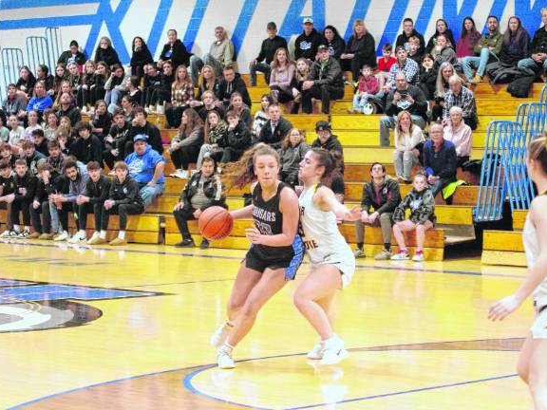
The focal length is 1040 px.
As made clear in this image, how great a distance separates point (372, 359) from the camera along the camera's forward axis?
253 inches

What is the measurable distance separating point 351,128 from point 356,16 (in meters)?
3.02

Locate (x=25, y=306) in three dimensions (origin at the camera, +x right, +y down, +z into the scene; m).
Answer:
(-2.07, 0.84, 8.75)

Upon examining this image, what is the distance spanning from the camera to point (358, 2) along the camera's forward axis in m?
19.0

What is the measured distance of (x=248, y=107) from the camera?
16.8 meters

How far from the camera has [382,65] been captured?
1777cm

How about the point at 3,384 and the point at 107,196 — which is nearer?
the point at 3,384

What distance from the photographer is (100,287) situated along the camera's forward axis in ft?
33.4

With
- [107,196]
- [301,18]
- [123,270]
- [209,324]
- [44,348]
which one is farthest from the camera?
[301,18]

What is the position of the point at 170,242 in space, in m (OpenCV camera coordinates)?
(-1.53, 0.56, 15.53)

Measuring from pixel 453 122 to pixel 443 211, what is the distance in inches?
54.0

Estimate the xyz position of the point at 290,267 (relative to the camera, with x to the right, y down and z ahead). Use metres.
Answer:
(0.10, 0.37, 6.24)

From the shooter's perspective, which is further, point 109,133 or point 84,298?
point 109,133

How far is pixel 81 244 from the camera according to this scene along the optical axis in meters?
15.6

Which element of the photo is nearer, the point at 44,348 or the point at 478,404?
the point at 478,404

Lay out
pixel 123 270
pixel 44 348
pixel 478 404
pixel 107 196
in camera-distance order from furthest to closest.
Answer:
1. pixel 107 196
2. pixel 123 270
3. pixel 44 348
4. pixel 478 404

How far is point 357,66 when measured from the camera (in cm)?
1769

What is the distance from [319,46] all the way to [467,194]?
457 centimetres

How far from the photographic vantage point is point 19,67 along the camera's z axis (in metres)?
22.7

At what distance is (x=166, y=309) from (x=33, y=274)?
319 centimetres

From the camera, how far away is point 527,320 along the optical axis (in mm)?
8225

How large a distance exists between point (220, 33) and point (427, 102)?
5707mm

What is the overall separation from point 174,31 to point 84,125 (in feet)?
11.4
